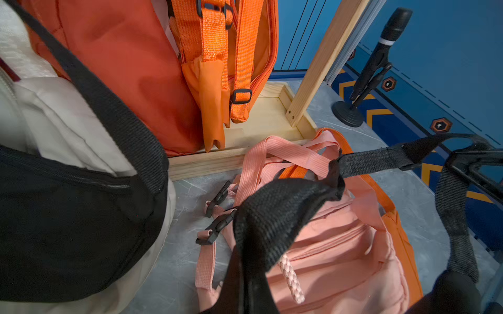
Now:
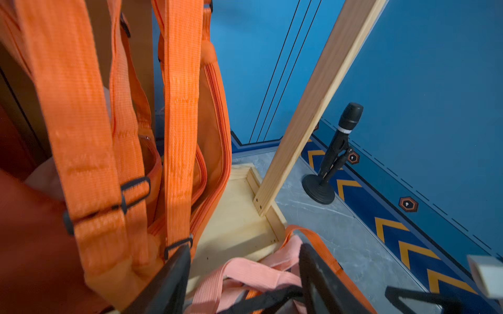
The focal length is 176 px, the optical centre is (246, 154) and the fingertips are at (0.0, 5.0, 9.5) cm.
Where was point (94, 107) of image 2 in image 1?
out of view
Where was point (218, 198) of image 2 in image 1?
[264, 79]
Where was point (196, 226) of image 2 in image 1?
[251, 90]
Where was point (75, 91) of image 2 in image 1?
out of view
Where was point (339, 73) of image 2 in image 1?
out of view
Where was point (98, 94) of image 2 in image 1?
out of view
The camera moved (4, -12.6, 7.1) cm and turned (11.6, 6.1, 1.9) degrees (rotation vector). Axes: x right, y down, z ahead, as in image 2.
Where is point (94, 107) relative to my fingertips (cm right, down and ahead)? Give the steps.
In image 1: out of view, so can't triangulate
Estimated depth ≈ 9.6 cm
Right of the camera ≈ -8.3 cm
Down from the camera ≈ -2.4 cm
From the fingertips = (right, down, depth) - fingertips = (-8.3, -2.4, 9.6) - (0.0, 5.0, 9.5) = (-8.3, -7.4, 0.1) cm
Between the fingers? no
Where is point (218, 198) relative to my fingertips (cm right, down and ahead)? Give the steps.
In image 1: (264, 79)
Lens distortion: small, but non-square pixels can throw off triangulation
Estimated depth ≈ 27.2 cm
Right of the camera ≈ -4.4 cm
Down from the camera ≈ 6.4 cm
From the fingertips = (right, down, depth) - fingertips = (-4.4, 6.4, 27.2) - (0.0, 5.0, 9.5) = (-4.4, 1.4, 17.7) cm
Between the fingers? no
